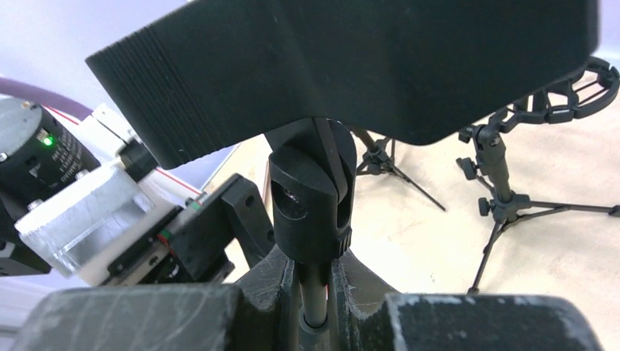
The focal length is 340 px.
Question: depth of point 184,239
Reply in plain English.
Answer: Its depth is about 7.6 in.

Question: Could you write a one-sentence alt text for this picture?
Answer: A wrist-camera view shows black gripper parts in the foreground, with black tripod-like stands on a pale floor behind them.

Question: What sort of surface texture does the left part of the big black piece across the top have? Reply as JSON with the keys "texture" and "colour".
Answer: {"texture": "fine parallel ridges", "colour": "black"}

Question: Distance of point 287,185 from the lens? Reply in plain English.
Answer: Estimated at 3.3 in.

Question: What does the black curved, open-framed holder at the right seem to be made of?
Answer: Probably black plastic

